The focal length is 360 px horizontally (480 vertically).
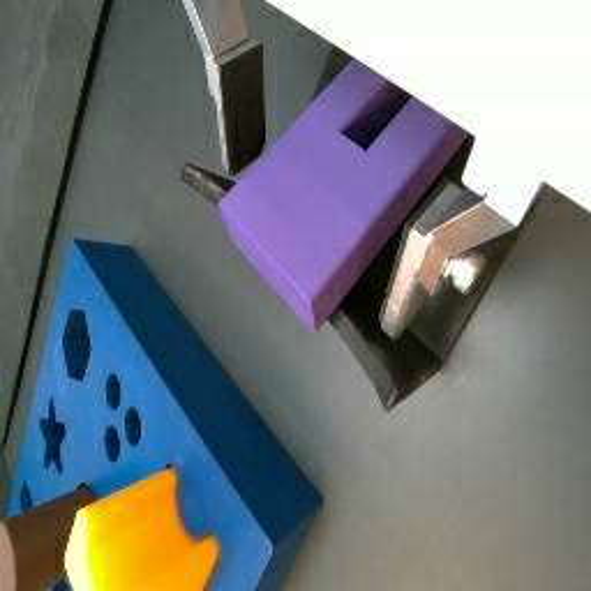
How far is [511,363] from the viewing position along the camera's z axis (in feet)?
0.517

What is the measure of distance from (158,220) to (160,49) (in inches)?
4.15

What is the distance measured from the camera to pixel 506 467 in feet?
0.519

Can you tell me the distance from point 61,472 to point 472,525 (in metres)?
0.293

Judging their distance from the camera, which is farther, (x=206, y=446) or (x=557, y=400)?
(x=206, y=446)

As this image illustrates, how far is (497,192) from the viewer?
0.089 m

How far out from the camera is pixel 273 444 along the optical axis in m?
0.221

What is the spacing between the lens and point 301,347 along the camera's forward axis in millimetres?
218

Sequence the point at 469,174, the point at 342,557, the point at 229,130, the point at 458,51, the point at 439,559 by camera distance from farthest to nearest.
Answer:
1. the point at 342,557
2. the point at 439,559
3. the point at 229,130
4. the point at 469,174
5. the point at 458,51

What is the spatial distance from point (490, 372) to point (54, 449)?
0.328 meters

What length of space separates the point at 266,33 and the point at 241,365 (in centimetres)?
16.5

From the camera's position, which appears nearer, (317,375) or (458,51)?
(458,51)

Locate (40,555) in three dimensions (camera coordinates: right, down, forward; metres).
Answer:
(-0.151, 0.118, 0.218)

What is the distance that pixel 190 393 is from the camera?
0.216 meters

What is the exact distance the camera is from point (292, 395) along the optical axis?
0.724ft

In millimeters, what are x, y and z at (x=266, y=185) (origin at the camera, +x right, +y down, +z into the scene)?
(-9, -33, 142)

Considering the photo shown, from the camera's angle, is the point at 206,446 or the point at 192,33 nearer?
the point at 206,446

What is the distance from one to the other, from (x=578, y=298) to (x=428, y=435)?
0.077m

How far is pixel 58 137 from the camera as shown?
35.9 cm

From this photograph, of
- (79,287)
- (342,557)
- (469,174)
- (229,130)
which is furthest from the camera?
(79,287)

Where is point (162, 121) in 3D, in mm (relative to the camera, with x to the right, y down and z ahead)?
(-102, -108, 292)

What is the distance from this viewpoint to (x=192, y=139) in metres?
0.272

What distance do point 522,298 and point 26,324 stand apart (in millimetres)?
485
